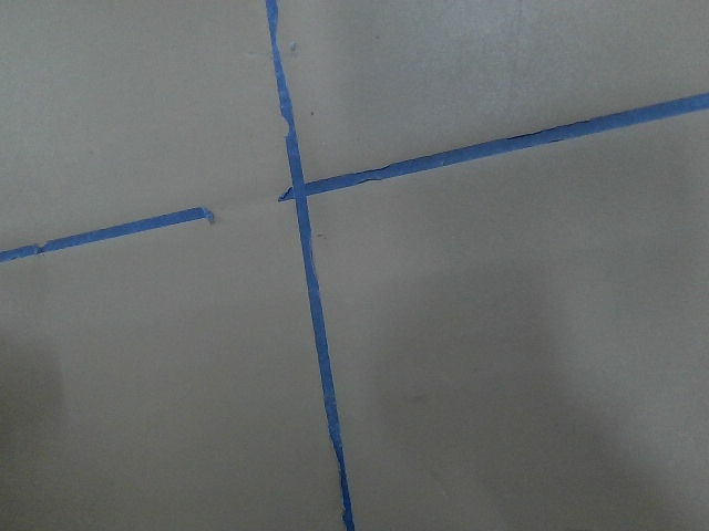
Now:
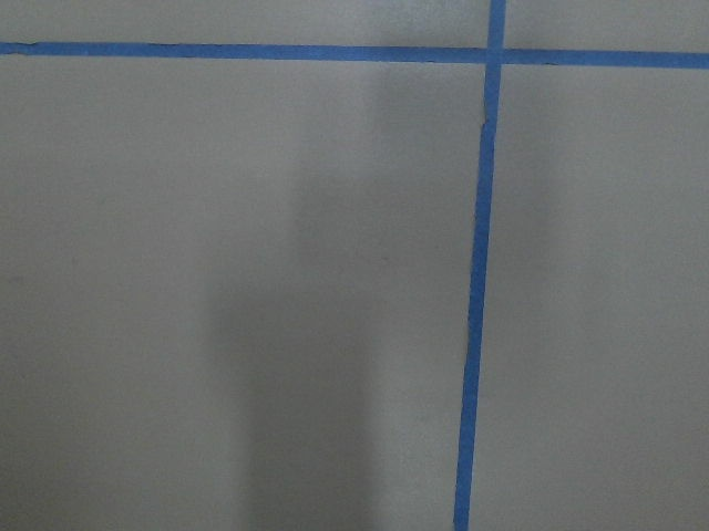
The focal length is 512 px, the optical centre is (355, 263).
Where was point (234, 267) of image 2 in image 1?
[657, 344]
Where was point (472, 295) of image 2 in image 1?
out of view
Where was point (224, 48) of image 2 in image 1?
[590, 122]
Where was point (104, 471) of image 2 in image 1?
out of view
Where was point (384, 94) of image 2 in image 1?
out of view
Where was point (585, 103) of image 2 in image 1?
out of view
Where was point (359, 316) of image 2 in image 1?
out of view
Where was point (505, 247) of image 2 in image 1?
out of view
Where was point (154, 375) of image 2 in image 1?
[590, 472]
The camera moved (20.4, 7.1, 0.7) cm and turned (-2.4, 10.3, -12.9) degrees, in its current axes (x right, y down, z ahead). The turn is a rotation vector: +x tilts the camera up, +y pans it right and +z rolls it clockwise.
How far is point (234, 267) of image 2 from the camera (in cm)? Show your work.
Same point in image 1: (657, 344)
Lens distortion: small
With the camera's turn undone = (657, 344) rotated by (2.4, -10.3, 12.9) degrees = (522, 367)
Disparity in x = 522 − 234 = 288 px
Pixels from centre = 522 − 355 = 167 px
Depth = (focal length × move right − pixels from centre × move ahead) / disparity = (512 × 20.4 − 167 × 0.7) / 288 = (10444.8 − 116.9) / 288 = 10327.9 / 288 = 35.9 cm
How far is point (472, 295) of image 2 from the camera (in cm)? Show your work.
Same point in image 1: out of view, so can't triangulate
Depth by eye ≈ 34.0 cm
